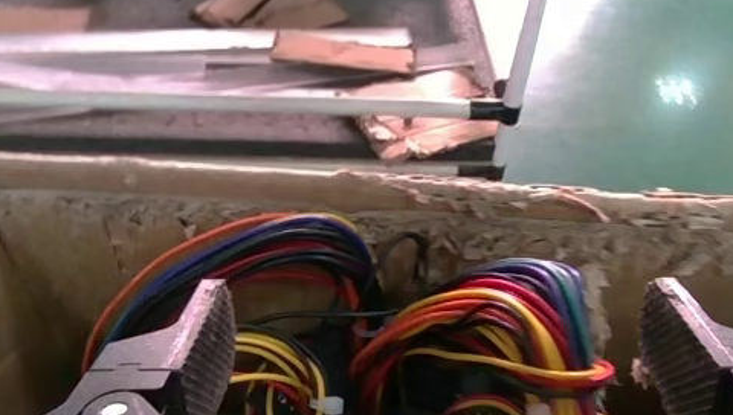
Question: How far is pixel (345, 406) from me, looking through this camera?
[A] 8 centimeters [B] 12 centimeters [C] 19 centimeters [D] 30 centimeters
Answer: C

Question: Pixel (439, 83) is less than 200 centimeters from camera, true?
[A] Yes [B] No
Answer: A

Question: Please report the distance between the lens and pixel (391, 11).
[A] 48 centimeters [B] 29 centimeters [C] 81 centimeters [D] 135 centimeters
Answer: D

